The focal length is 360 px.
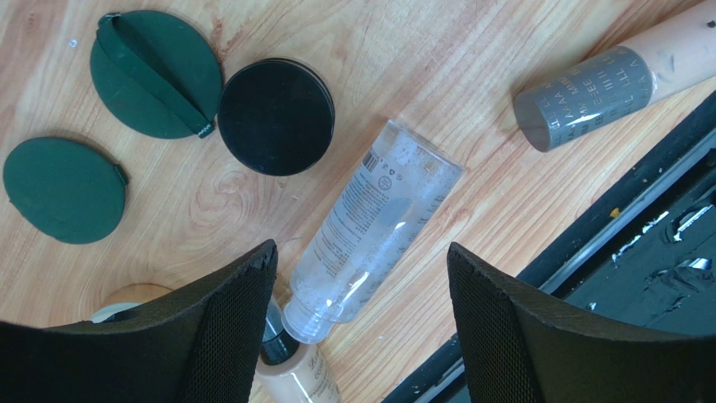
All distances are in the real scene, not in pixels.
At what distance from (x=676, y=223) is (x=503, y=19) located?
162 millimetres

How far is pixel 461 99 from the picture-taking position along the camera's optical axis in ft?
0.57

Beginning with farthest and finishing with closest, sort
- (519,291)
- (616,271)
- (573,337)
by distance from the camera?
(616,271) → (519,291) → (573,337)

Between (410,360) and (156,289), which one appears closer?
(156,289)

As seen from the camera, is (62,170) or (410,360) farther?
(410,360)

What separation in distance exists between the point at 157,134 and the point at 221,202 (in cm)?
4.3

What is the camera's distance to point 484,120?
18.0 centimetres

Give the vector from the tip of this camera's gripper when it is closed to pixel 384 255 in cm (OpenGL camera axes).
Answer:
(1.0, -0.3, -1.2)

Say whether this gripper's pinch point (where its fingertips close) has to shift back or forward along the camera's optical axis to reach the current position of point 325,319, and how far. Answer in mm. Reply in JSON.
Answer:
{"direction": "forward", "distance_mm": 24}

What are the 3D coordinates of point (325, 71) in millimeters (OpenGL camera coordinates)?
(-17, 61, -165)

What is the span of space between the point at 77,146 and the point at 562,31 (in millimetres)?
228

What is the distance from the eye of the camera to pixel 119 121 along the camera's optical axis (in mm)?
166

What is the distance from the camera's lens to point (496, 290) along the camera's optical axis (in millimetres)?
97

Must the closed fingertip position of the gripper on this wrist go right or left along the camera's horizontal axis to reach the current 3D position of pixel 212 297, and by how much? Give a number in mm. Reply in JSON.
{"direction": "left", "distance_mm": 37}

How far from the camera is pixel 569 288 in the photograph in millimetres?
228

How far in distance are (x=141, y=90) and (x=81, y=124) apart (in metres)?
0.04

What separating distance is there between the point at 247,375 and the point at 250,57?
12.9 centimetres

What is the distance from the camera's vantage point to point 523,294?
9.4 centimetres

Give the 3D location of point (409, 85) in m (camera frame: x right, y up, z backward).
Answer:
(0.022, 0.056, -0.170)

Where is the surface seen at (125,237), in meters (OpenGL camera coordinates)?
(-0.125, -0.017, -0.189)

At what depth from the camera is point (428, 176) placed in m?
0.15

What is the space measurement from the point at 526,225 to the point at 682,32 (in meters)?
0.11

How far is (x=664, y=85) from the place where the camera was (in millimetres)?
150

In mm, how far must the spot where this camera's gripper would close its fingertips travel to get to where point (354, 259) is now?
13

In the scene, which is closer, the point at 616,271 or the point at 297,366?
the point at 297,366

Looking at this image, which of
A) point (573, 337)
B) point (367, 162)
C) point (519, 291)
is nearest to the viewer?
point (573, 337)

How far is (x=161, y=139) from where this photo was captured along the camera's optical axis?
171 mm
